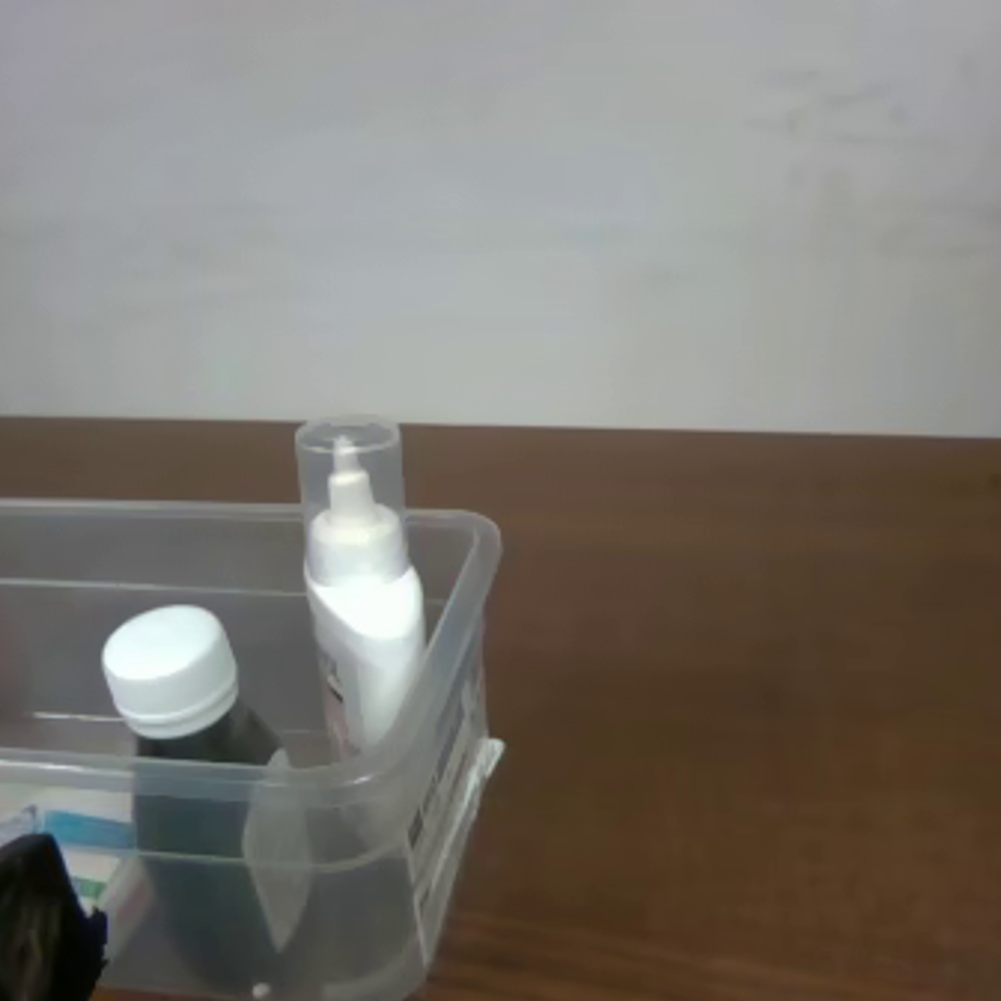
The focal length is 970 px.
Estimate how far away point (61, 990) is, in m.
0.089
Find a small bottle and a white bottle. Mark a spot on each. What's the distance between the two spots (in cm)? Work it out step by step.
Small bottle: pixel (171, 671), depth ≈ 23.4 cm
White bottle: pixel (361, 582), depth ≈ 27.7 cm
Gap across the image ≈ 4.3 cm
Depth gap = 27.7 − 23.4 = 4.3 cm
Total distance = √(gap across the image² + depth gap²) = √(4.3² + 4.3²) = 6.1 cm
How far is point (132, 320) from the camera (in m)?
0.668
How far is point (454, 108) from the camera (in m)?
0.557
